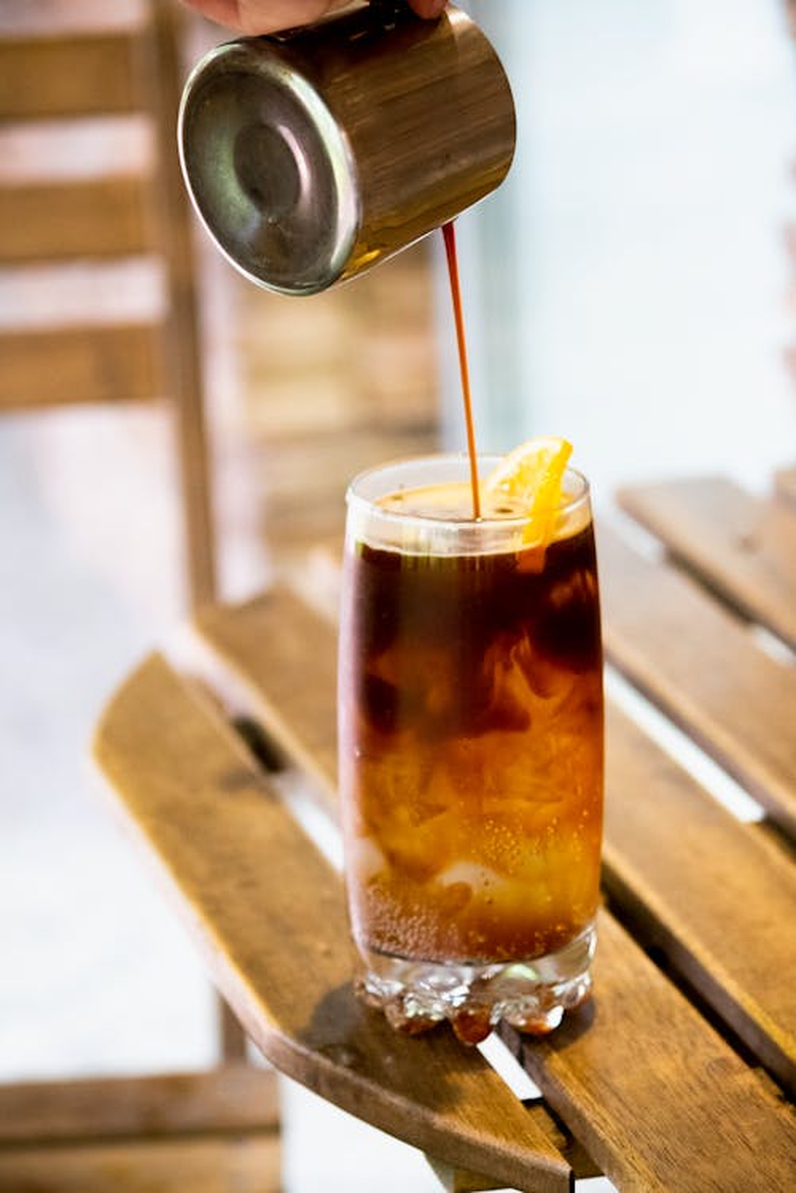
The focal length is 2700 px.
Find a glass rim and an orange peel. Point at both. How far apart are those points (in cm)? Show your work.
Glass rim: at (451, 522), depth ≈ 68.2 cm
Orange peel: at (534, 484), depth ≈ 71.0 cm
Difference across the image ≈ 2.5 cm
Depth difference = 71.0 − 68.2 = 2.8 cm
Total distance = √(difference across the image² + depth difference²) = √(2.5² + 2.8²) = 3.8 cm
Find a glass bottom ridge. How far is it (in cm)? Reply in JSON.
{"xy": [479, 991], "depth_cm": 71.1}
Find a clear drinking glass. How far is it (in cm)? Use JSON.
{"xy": [468, 748], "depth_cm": 69.0}
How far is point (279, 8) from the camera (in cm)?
67.1
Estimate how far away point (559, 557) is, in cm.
69.1
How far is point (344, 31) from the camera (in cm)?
66.7
